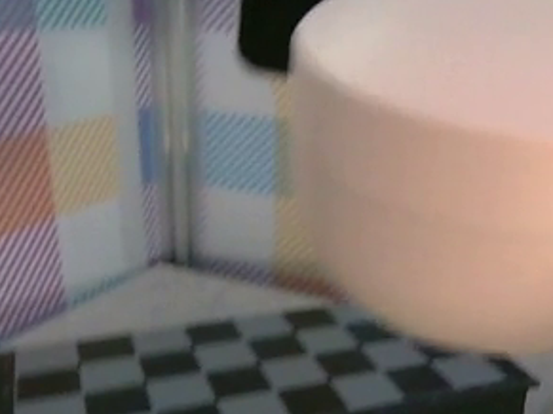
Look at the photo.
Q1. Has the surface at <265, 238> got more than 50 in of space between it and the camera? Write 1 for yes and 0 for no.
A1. 0

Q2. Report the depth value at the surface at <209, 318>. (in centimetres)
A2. Close to 72.0 cm.

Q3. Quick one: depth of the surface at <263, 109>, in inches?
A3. Somewhere near 32.9 in.

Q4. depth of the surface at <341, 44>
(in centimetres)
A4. 6.1 cm or so.

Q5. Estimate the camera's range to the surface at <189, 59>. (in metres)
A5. 0.849 m.

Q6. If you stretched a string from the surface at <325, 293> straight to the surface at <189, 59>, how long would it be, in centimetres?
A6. approx 30.1 cm

